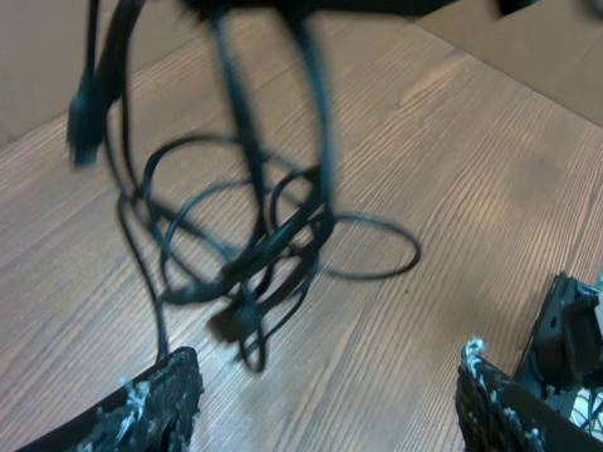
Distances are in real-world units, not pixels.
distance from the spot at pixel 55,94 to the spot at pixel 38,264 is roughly 26.5 centimetres
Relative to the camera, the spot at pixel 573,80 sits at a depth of 75.5 centimetres.
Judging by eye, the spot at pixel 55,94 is 62.7 centimetres from the camera.
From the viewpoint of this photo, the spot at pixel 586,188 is 68.3 centimetres away.
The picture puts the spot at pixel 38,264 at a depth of 52.3 centimetres.
